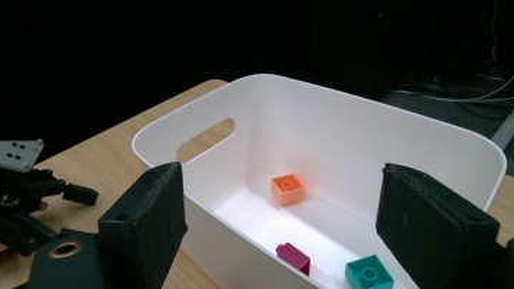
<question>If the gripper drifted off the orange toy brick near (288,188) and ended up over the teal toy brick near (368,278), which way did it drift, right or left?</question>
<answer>right</answer>
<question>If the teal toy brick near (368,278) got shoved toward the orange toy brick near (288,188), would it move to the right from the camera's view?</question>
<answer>no</answer>
